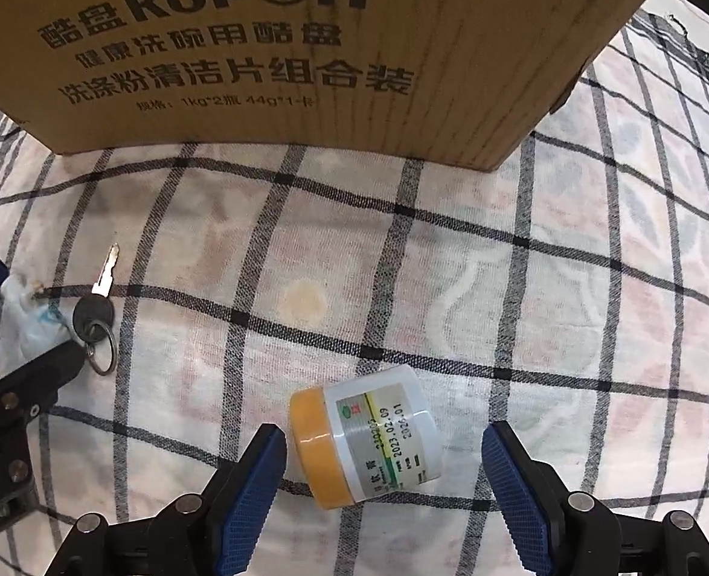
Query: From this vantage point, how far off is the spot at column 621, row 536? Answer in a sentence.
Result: I'd estimate 4.9 cm.
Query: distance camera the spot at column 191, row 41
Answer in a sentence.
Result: Its depth is about 8.5 cm.
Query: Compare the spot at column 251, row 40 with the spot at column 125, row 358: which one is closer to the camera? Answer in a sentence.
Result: The spot at column 251, row 40 is closer.
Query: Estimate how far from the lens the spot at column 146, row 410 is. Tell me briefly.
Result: About 13.1 cm from the camera.
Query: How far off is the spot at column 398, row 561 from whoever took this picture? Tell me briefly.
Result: Roughly 12.1 cm.
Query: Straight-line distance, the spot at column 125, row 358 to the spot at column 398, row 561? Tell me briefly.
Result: Looks like 14.2 cm.
